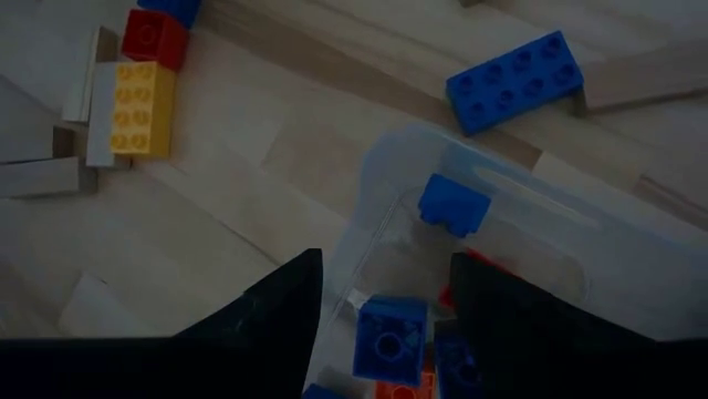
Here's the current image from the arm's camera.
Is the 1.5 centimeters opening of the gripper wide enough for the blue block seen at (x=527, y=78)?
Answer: No
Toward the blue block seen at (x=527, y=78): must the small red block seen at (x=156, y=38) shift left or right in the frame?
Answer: Right
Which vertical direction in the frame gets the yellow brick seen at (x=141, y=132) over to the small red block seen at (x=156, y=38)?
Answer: Up
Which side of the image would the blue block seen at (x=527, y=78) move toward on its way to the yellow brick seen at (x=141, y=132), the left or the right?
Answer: Left
